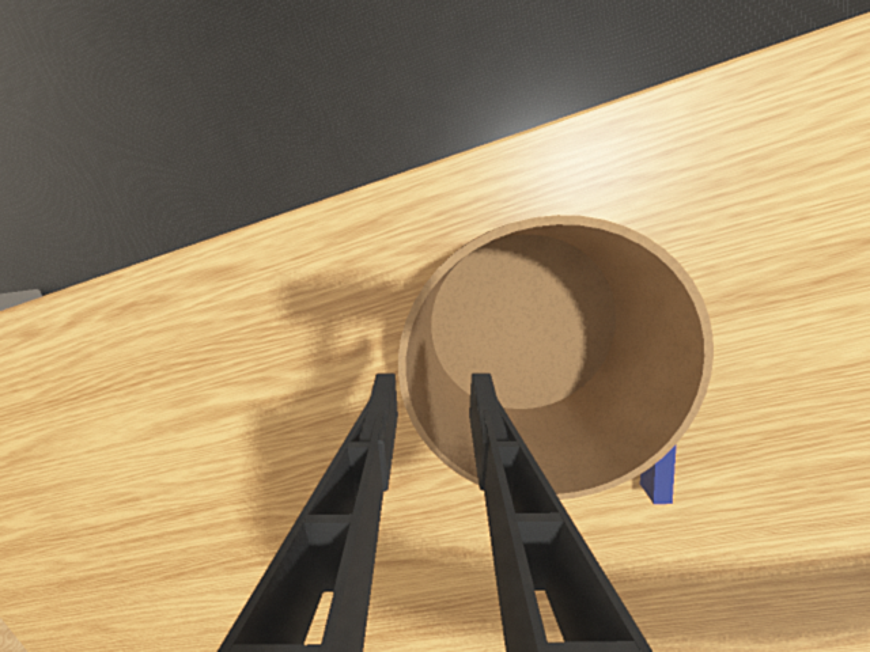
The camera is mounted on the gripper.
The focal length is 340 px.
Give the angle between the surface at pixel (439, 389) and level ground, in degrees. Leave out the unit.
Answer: 86
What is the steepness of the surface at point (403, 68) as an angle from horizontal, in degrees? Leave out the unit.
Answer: 0
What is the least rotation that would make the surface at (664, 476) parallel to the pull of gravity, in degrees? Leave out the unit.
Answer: 90
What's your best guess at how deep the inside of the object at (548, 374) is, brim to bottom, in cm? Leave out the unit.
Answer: 7
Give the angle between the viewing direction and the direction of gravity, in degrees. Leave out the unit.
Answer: 16
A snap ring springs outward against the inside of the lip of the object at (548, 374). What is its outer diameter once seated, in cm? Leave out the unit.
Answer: 12
